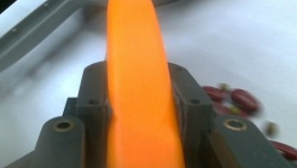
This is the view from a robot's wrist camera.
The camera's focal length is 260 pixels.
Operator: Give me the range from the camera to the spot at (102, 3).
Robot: Around 19.8 cm.
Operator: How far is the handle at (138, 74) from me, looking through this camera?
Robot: Around 8.5 cm.
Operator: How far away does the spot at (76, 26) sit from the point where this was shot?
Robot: Around 23.4 cm.
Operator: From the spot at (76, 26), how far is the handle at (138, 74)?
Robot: Around 17.0 cm.
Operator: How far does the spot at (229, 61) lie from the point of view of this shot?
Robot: Around 15.1 cm.
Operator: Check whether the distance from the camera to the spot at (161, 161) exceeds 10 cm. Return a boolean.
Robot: False
